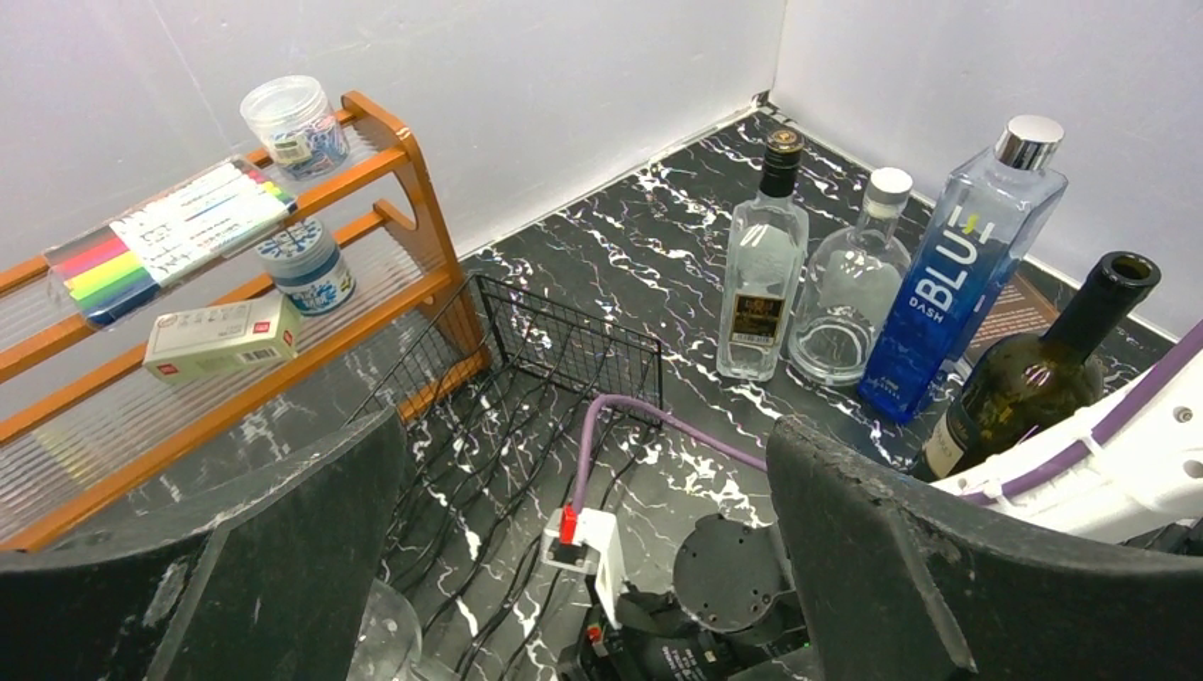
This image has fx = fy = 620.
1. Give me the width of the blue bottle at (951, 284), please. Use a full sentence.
Measured across, the blue bottle at (951, 284) comes to 68 millimeters.
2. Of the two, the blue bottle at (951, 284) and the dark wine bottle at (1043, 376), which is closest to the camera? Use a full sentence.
Of the two, the blue bottle at (951, 284) and the dark wine bottle at (1043, 376), the one nearest the camera is the dark wine bottle.
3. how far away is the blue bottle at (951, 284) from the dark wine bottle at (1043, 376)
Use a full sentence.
The vector from the dark wine bottle at (1043, 376) to the blue bottle at (951, 284) has a length of 105 millimeters.
